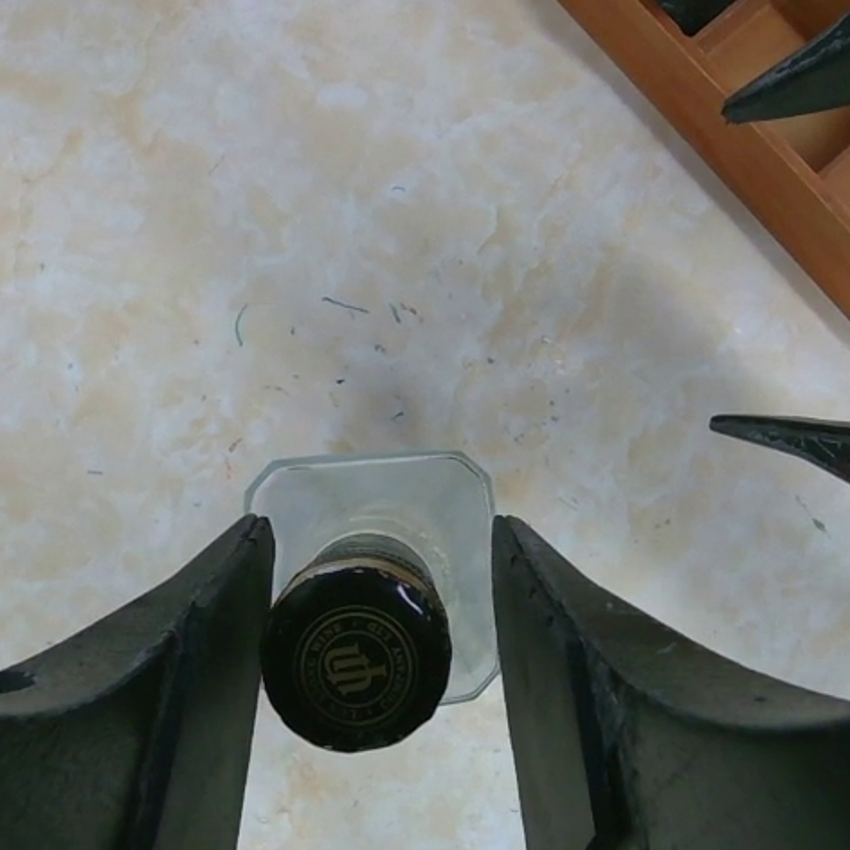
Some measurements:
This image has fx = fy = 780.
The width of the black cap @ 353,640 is 1.1 in.
